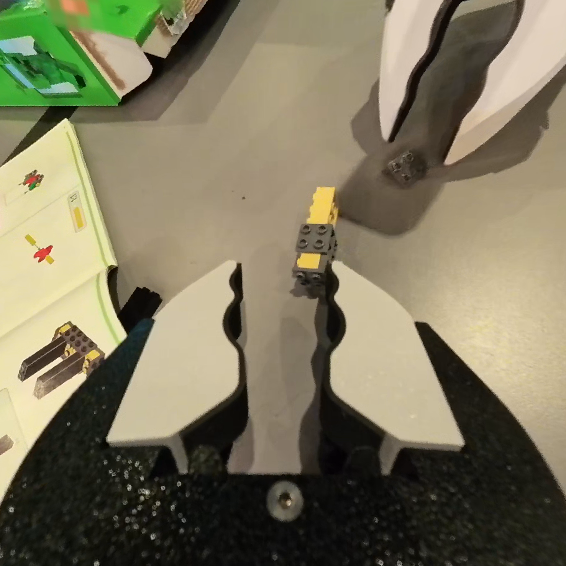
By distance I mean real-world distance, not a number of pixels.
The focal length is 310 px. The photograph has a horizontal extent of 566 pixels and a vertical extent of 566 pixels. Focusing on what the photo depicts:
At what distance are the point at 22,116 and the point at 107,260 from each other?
278mm

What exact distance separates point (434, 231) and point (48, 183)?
1.012 feet

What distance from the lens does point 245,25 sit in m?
0.296

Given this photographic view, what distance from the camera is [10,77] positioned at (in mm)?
306

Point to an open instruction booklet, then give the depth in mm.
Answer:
(13, 277), 229 mm

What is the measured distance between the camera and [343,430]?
71 millimetres

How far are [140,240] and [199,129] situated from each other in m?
0.104

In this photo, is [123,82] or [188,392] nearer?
[188,392]

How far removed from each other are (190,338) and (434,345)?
0.068 m

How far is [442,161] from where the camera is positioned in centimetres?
17.4

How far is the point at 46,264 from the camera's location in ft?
0.738

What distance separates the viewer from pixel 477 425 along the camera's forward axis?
0.065 m

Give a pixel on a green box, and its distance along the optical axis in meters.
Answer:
[33,50], 0.263 meters

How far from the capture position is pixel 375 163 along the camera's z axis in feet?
0.611

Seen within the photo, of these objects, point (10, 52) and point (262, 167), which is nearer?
point (262, 167)

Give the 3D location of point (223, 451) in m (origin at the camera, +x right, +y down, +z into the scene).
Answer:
(-0.027, 0.077, 0.139)

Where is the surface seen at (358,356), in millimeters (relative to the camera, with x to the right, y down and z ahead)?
(20, 20, 81)

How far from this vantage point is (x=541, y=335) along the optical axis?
0.416 feet

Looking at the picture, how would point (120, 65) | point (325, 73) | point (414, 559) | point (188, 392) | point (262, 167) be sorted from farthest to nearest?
point (120, 65), point (325, 73), point (262, 167), point (188, 392), point (414, 559)
